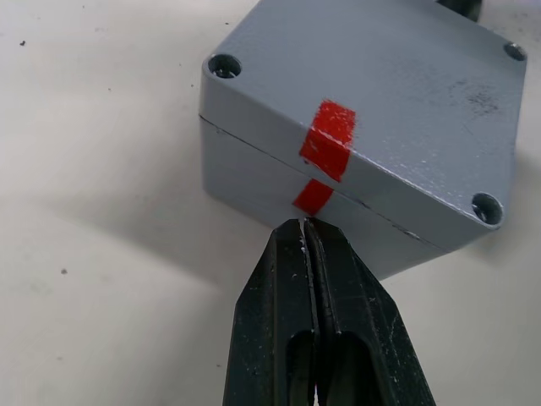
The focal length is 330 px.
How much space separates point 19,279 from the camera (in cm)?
10.4

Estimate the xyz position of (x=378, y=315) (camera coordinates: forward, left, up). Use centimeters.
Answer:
(6.2, -2.0, -2.1)

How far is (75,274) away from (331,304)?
0.09 m

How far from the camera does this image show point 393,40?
0.09m

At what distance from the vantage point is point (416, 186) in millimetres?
71

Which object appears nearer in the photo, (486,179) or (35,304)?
(486,179)

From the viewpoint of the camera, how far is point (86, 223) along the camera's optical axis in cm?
11.3

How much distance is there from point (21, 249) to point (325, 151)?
103 millimetres

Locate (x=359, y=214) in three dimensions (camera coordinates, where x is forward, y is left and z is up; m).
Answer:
(0.086, -0.023, -0.003)

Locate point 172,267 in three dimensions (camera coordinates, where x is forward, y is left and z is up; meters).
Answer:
(0.113, 0.034, -0.022)

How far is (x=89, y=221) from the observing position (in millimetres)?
114

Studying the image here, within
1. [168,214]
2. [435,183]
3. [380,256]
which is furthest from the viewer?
[168,214]

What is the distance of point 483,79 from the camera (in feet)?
0.29

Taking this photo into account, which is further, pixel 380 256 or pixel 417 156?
pixel 380 256

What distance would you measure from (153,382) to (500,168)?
0.360 feet

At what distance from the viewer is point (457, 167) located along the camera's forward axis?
7.4 cm

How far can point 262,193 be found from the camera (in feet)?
0.33

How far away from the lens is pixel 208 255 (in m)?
0.12

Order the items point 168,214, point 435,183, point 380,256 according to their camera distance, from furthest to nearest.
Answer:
point 168,214 > point 380,256 > point 435,183

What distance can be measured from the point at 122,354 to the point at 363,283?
0.254 ft

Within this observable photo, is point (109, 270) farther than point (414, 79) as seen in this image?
Yes

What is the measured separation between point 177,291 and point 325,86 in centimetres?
7.8

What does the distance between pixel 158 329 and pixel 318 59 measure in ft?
0.30
